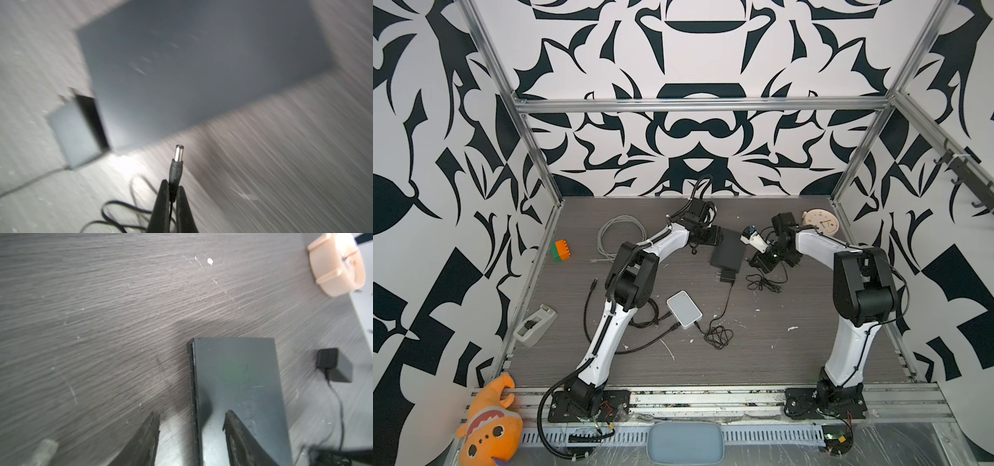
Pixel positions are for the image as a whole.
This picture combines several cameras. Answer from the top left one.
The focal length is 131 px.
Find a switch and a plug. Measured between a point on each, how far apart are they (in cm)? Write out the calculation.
Switch: at (191, 70), depth ≈ 9.3 cm
Plug: at (177, 159), depth ≈ 8.4 cm
Difference in the image plane ≈ 5.7 cm
Depth difference = 9.3 − 8.4 = 0.9 cm
Distance = √(difference in the image plane² + depth difference²) = √(5.7² + 0.9²) = 5.8 cm
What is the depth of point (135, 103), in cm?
9.9
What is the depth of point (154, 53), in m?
0.098
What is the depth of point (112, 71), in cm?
10.3
